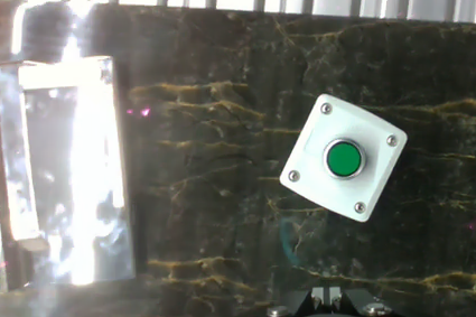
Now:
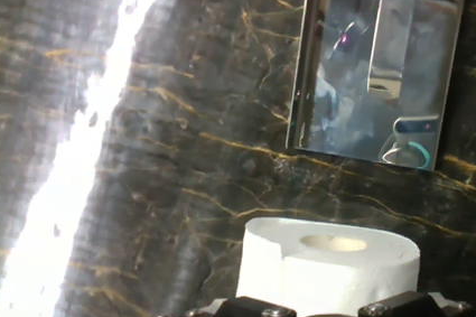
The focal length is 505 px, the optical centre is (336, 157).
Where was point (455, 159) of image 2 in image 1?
[156, 261]
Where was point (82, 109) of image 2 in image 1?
out of view
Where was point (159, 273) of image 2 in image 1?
out of view
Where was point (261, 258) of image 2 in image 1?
out of view
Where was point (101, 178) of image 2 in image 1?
out of view
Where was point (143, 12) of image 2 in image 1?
out of view
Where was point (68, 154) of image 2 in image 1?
out of view
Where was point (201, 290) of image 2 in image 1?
out of view
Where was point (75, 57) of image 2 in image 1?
out of view
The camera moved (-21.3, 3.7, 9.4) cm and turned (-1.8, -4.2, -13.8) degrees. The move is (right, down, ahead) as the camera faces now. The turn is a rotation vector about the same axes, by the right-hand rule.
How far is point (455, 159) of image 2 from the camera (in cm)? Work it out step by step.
Same point in image 1: (156, 261)
Lens distortion: small
With the camera's turn undone = (156, 261) rotated by (1.8, 4.2, 13.8) degrees = (180, 202)
Disparity in x = 180 - 455 = -275 px
Pixels from centre = 180 - 336 = -156 px
Depth = (focal length * move right - pixels from centre * move ahead) / disparity = (505 * (-21.3) - (-156) * 9.4) / (-275) = (-10756.5 - (-1466.4)) / (-275) = -9290.1 / (-275) = 33.8 cm
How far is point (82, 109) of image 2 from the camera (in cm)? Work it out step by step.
Same point in image 1: out of view, so can't triangulate
Depth ~ 35.1 cm
